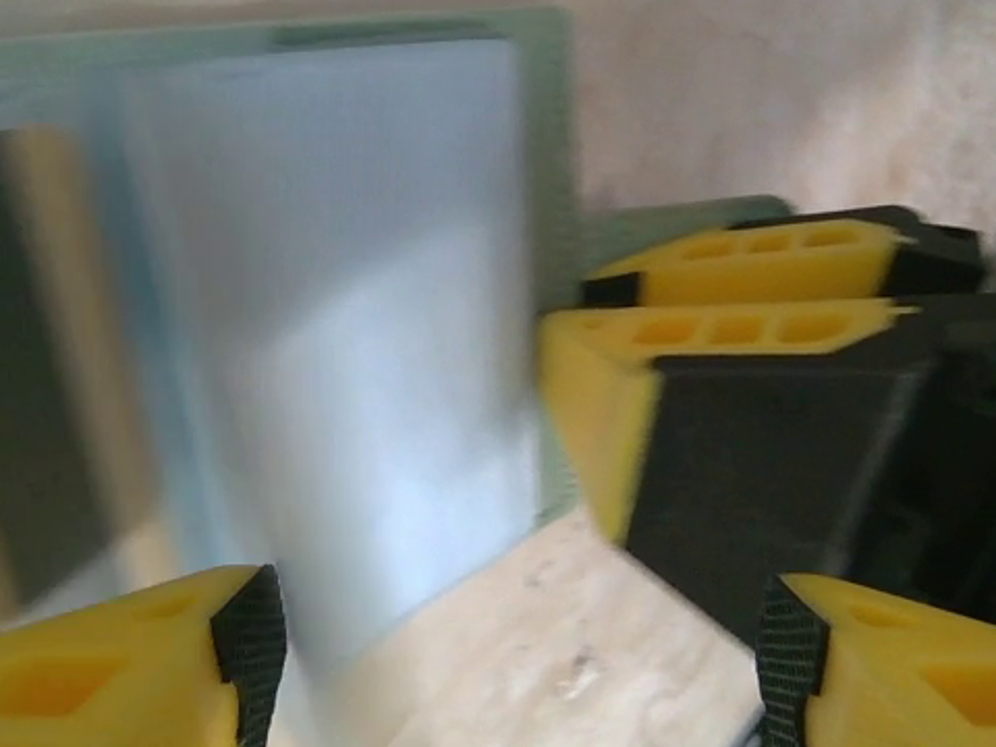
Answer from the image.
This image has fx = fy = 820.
What distance along the pointing axis separates the jaws from the card holder at pixel (345, 328)?
Answer:
Still 4.0 cm.
From the gripper's perspective, how far above or below its aim is the card holder at pixel (345, 328)?
Answer:
Roughly 1.6 cm up.
The card holder at pixel (345, 328), relative to the gripper: left side or right side?
Answer:
Should be left.
